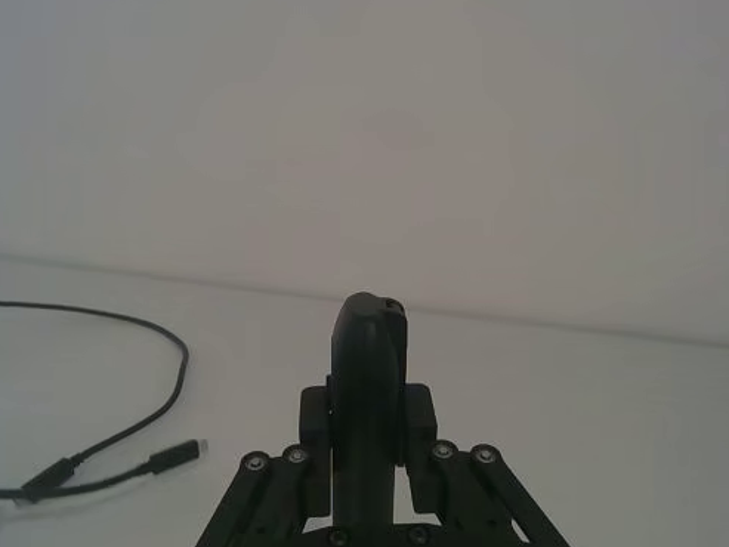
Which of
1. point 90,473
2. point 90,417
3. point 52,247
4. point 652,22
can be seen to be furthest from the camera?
point 52,247

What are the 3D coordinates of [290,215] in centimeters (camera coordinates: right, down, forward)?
(-7.4, -5.8, 58.5)

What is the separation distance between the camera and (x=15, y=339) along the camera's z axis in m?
0.47

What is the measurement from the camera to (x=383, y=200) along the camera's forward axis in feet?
1.83

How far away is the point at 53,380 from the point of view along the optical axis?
0.43 meters

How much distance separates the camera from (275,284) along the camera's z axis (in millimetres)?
617

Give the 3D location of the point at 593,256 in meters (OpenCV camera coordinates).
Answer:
(0.209, -0.015, 0.539)

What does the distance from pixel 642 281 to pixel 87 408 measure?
1.570 feet

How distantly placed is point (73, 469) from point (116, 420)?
0.05 m

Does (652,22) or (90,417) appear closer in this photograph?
(90,417)

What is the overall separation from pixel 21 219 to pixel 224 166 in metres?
0.27

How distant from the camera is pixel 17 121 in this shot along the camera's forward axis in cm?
59.8

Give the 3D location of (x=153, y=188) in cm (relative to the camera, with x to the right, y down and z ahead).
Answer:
(-22.1, -8.9, 60.3)

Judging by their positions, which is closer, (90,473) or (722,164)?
(90,473)

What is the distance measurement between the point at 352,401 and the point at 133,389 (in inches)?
12.60

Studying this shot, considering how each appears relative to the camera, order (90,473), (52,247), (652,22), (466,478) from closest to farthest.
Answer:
(466,478) → (90,473) → (652,22) → (52,247)

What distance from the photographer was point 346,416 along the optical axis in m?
0.15

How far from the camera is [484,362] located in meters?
0.45

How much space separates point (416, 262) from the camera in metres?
0.58

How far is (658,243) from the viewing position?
52.1cm

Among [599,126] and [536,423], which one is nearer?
[536,423]

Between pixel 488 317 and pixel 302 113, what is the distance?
0.872 feet

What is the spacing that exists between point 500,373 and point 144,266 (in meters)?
0.42
